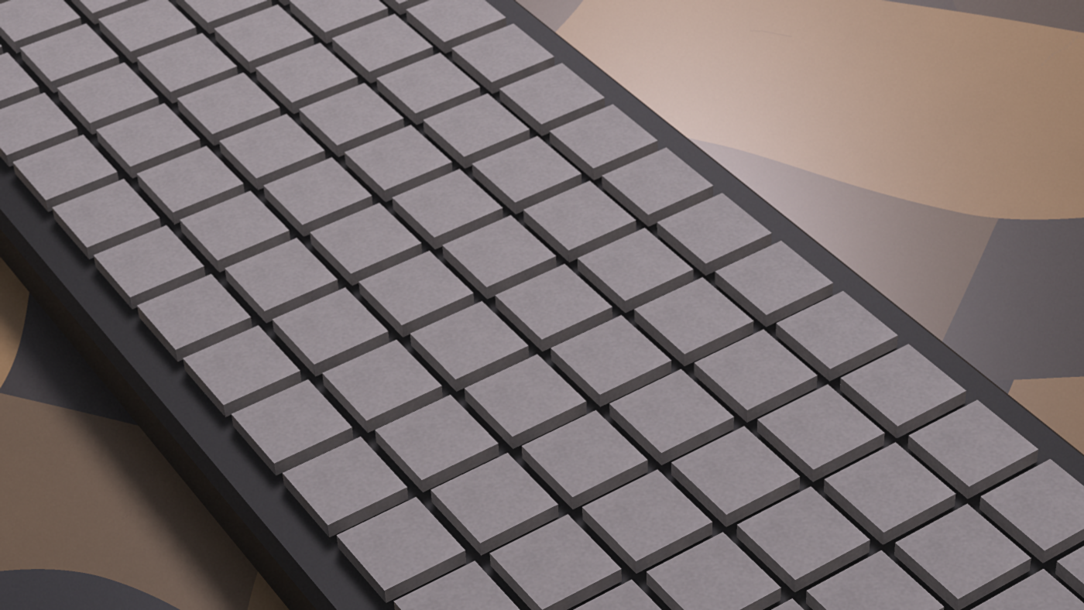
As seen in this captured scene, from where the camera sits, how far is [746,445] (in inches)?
17.31

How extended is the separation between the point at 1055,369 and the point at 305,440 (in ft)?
0.476

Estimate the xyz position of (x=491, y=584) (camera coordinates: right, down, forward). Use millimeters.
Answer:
(-8, 47, 416)

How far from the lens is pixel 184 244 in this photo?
494 millimetres

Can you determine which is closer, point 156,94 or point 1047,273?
point 1047,273

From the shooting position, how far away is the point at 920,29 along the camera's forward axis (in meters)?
0.568

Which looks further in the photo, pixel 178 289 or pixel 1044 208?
pixel 1044 208

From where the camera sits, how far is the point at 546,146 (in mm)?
510

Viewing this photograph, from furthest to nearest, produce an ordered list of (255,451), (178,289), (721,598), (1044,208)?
(1044,208) > (178,289) > (255,451) > (721,598)

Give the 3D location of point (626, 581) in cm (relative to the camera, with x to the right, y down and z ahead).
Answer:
(1.4, 4.7, 41.9)

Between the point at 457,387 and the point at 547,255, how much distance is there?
0.039 meters

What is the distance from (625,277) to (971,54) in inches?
4.98

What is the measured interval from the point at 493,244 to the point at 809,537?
0.325ft

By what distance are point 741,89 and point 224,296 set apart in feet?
0.452

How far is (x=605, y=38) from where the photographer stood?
0.570m

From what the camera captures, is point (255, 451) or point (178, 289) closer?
point (255, 451)

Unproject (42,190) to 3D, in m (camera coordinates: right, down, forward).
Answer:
(-0.101, -0.023, 0.505)

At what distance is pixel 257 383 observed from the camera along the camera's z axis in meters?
0.457

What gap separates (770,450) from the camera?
0.438m

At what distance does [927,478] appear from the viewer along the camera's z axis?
16.99 inches

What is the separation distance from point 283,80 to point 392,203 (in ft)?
0.163

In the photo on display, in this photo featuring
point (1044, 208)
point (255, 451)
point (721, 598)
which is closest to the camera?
point (721, 598)

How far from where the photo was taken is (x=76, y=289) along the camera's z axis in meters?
0.485
